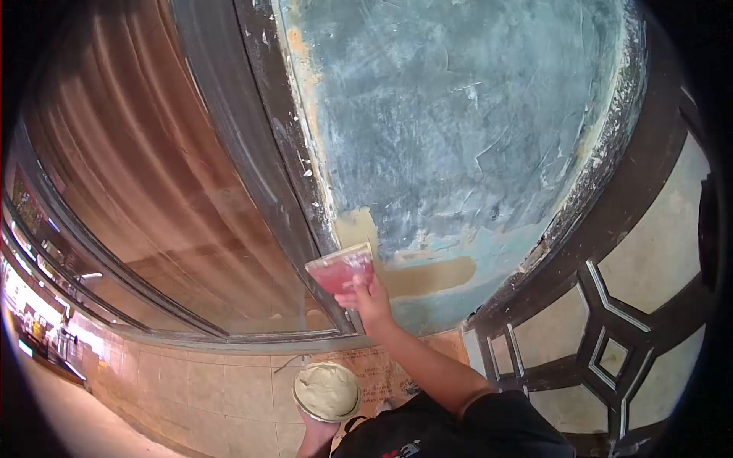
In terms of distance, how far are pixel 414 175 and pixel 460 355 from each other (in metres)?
1.376

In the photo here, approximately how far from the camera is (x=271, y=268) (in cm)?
107.2

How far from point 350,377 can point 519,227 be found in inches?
21.29

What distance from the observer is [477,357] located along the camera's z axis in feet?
3.730

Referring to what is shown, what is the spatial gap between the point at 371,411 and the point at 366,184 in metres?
1.268

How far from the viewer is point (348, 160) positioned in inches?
11.90

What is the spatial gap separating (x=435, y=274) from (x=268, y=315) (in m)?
1.220

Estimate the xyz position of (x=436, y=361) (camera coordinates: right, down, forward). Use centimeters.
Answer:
(14.0, 22.8, 35.3)

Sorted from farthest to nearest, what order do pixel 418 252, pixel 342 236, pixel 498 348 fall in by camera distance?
1. pixel 498 348
2. pixel 418 252
3. pixel 342 236

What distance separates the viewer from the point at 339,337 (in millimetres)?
1043

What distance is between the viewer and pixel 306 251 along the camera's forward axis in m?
0.473

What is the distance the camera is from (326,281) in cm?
44.4

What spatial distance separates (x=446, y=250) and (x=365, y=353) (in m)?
1.077

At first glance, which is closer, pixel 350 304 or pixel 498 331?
pixel 350 304

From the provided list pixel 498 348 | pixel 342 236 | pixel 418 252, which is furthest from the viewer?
pixel 498 348

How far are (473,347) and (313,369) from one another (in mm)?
1135

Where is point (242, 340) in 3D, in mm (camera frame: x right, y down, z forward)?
(-593, 554, 1010)

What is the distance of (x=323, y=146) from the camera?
28.0 cm

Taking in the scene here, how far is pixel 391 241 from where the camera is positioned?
18.13 inches

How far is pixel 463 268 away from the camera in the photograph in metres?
0.616

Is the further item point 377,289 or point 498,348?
point 498,348

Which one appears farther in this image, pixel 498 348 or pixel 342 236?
pixel 498 348

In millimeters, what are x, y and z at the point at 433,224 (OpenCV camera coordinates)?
(144, -16, 433)
